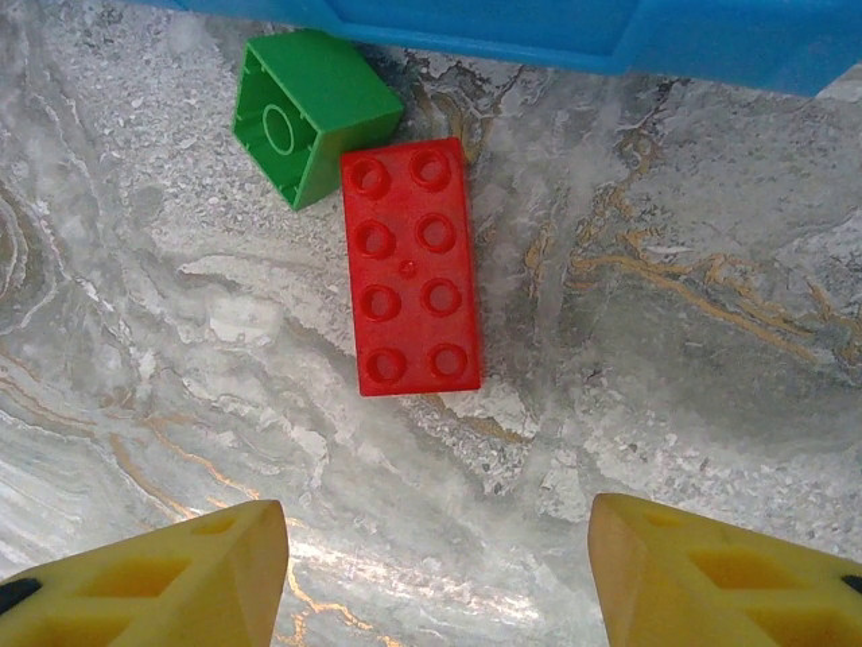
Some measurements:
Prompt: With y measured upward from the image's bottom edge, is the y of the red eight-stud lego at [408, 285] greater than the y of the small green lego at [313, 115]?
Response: No.

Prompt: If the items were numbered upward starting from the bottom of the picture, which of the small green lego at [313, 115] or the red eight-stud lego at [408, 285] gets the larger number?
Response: The small green lego.

